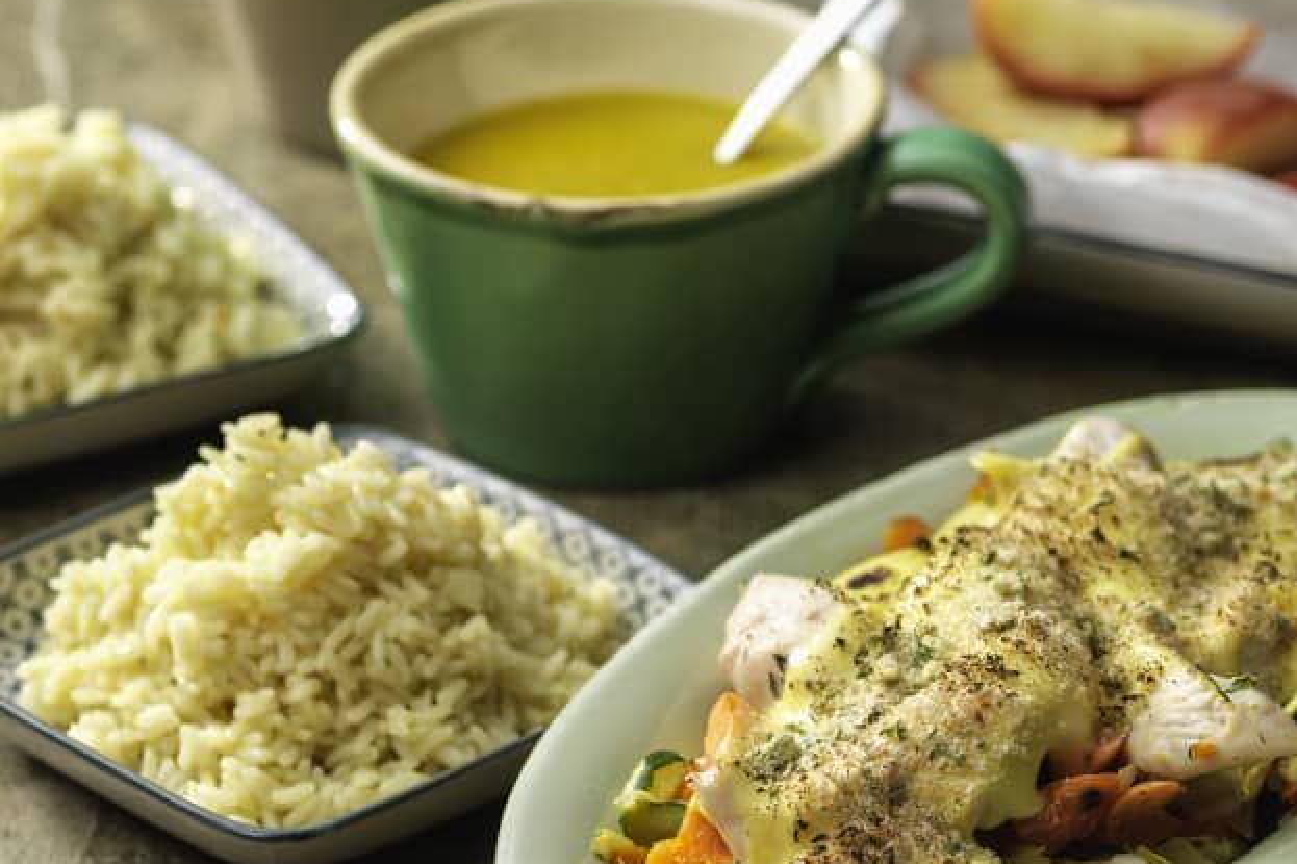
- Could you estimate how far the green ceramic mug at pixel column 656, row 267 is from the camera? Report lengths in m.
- Somewhere near 0.791 m.
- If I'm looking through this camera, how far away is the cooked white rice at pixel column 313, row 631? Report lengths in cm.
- Looks like 70.1 cm.
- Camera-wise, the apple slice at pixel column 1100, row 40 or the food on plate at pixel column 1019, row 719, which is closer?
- The food on plate.
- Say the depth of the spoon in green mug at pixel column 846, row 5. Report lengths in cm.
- Its depth is about 82.3 cm.
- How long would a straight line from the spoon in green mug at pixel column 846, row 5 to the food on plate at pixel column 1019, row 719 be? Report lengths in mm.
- They're about 233 mm apart.
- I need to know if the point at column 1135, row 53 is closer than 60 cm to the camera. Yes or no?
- no
